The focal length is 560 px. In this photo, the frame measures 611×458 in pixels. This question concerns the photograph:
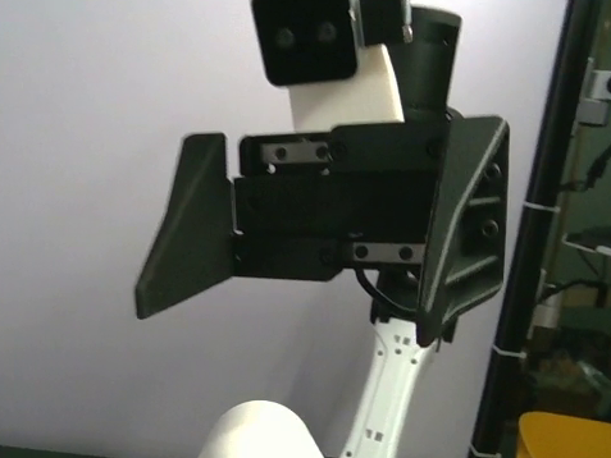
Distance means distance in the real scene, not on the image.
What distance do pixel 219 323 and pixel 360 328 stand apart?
7.93 inches

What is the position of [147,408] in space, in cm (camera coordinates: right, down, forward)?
(-23.4, 26.6, 79.5)

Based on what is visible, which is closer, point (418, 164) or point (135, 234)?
point (418, 164)

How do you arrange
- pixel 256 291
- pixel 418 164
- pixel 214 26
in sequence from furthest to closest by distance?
pixel 256 291
pixel 214 26
pixel 418 164

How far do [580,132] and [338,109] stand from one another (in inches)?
25.05

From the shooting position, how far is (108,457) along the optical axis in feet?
2.633

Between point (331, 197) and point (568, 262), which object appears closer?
point (331, 197)

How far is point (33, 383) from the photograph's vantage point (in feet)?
2.548

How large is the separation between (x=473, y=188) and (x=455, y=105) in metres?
0.592

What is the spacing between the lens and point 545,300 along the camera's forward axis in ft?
2.572

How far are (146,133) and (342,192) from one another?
55.0 centimetres

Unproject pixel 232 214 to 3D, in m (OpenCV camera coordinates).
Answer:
(-0.033, -0.006, 0.244)

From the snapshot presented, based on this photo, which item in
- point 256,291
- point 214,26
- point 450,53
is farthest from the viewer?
point 256,291

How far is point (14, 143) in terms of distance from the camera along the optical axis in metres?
0.722

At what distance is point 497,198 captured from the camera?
0.699ft

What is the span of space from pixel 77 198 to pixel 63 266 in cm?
9.9

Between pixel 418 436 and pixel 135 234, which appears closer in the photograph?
pixel 135 234

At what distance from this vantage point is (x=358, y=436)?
20.15 inches

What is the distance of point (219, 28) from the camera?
718 mm

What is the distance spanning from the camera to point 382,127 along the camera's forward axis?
0.753ft

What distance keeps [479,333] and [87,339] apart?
0.563 metres

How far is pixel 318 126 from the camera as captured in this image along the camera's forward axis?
0.838 ft

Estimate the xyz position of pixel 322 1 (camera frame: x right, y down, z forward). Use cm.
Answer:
(0.6, -8.9, 22.4)
